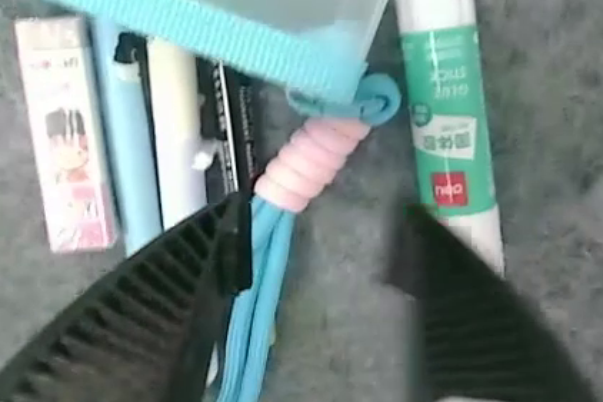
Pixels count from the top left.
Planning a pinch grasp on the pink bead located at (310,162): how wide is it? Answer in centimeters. 1.6 centimeters
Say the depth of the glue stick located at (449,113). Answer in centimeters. 17.1 centimeters
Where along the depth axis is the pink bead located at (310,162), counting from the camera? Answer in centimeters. 17.0 centimeters
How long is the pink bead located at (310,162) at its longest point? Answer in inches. 1.2 inches
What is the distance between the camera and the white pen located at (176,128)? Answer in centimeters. 17.5 centimeters
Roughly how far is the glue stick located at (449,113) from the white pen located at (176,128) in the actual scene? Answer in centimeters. 7.3 centimeters
